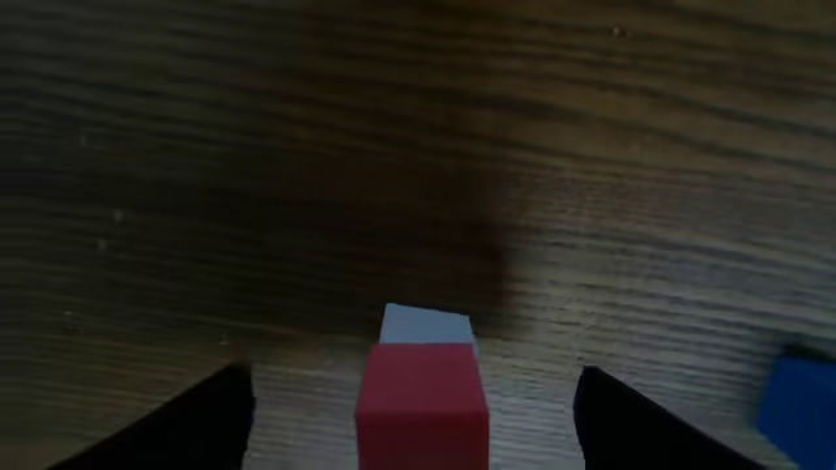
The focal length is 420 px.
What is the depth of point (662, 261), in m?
0.126
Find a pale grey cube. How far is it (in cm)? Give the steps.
Location: (427, 324)
Edge pixels: (382, 323), (471, 326)
Span in the image = sqrt((471 - 382)**2 + (326 - 323)**2) = 89 px
Physical span ~ 2.7 cm
Depth = focal length * physical span / span in the image = 420 * 2.7 / 89 = 12.7 cm
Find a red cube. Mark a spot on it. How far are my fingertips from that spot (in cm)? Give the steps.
Where the fingertips would meet: at (409, 392), depth ~ 9.6 cm
Red cube: at (423, 407), depth ~ 8.0 cm
Ahead = object depth - fingertip depth = 8.0 - 9.6 = -1.6 cm
Right of the fingertips ~ 0.3 cm
Down from the fingertips ~ -0.3 cm
Straight-line distance = sqrt(ahead**2 + right**2 + down**2) = sqrt((-1.6)**2 + 0.3**2 + (-0.3)**2) = 1.7 cm
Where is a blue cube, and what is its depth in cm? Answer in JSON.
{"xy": [797, 405], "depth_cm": 12.3}
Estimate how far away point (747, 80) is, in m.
0.115
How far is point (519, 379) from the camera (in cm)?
13.5
